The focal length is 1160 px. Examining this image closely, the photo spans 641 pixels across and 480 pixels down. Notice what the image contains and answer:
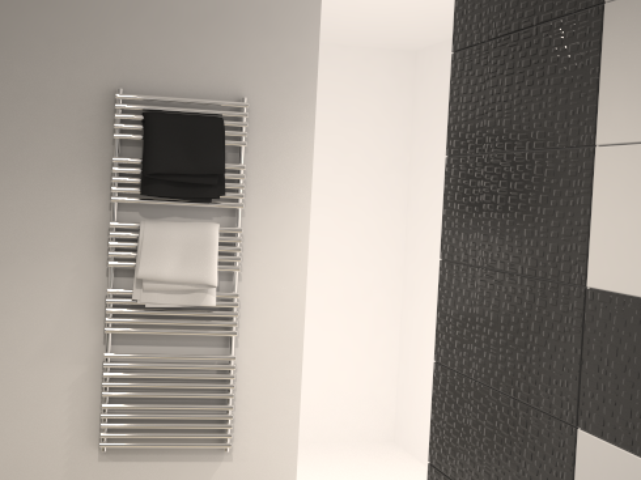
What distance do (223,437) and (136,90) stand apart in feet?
4.21

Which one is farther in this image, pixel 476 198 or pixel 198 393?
pixel 198 393

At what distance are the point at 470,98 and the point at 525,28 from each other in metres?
0.36

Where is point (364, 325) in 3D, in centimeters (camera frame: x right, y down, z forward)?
(28, 55, 746)

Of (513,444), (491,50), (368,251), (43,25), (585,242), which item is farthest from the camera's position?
(368,251)

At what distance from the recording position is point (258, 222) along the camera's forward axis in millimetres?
4235

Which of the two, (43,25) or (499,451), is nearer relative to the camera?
(499,451)

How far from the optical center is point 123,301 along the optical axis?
4.09m

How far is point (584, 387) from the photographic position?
2.28 m

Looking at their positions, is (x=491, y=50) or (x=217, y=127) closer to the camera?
(x=491, y=50)

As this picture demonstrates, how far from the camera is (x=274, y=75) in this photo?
4.22 m

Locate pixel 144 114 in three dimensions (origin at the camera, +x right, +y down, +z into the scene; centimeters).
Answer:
(-62, -44, 407)

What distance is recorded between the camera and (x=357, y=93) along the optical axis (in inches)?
291

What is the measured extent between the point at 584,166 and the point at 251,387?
7.20 feet

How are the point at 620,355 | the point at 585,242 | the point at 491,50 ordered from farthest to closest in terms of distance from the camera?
the point at 491,50 > the point at 585,242 > the point at 620,355

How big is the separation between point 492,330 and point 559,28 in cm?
74

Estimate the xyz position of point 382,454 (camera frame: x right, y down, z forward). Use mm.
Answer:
(384, 1327, 7157)

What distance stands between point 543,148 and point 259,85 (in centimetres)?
186

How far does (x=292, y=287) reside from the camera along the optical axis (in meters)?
4.27

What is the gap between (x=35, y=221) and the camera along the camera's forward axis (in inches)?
160

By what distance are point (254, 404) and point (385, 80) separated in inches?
142

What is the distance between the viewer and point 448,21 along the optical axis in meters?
6.18

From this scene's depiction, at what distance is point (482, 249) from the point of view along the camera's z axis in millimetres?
2859
